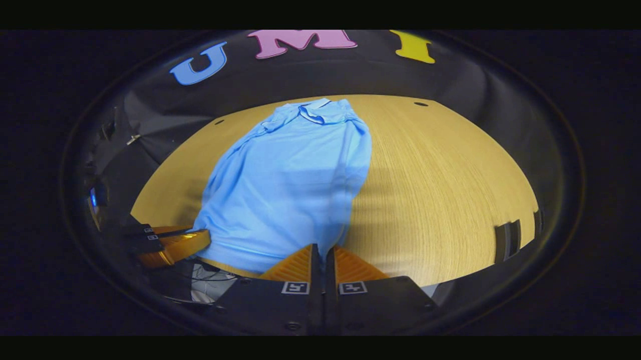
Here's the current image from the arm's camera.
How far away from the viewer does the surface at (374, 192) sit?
19.4 cm
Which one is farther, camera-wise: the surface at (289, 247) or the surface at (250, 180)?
The surface at (250, 180)
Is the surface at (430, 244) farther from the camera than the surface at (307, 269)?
Yes
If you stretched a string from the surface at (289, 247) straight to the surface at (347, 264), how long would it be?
8.2 cm
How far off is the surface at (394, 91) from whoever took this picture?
46.6 cm
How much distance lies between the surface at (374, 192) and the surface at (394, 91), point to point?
65.8 cm
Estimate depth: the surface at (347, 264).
10.3 cm
